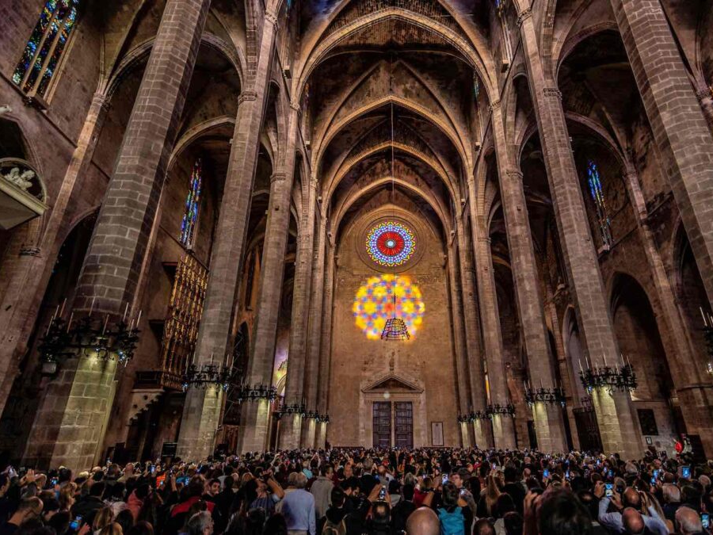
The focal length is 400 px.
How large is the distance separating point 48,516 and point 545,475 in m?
6.62

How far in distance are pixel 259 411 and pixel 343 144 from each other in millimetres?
19858

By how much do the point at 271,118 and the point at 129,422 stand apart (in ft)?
44.8

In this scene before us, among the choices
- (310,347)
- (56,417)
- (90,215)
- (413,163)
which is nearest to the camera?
(56,417)

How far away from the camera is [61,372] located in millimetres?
6235

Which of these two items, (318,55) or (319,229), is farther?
(319,229)

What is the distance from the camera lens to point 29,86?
41.5 feet

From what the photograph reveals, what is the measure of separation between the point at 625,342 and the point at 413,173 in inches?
741

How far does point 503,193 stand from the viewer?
16520 mm

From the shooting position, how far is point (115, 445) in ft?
49.2

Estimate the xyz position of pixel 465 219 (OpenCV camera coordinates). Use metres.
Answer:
(7.20, -3.17, 25.77)

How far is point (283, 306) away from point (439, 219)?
15.2 meters

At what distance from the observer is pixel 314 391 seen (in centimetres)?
2294

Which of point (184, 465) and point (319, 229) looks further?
point (319, 229)

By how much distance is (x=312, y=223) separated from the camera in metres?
23.1

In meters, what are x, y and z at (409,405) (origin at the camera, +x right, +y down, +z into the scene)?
(3.76, 9.64, 27.80)

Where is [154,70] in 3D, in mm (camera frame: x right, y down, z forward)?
(-3949, -3882, 8185)

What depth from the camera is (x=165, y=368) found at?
55.0 feet

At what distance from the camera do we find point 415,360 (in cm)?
2877

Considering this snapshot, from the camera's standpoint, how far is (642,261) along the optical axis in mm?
16232

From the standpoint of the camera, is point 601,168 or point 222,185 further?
point 222,185

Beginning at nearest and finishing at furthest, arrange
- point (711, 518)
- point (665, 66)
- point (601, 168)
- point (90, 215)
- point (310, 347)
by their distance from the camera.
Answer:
point (711, 518) → point (665, 66) → point (90, 215) → point (601, 168) → point (310, 347)

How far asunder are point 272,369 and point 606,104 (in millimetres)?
18183
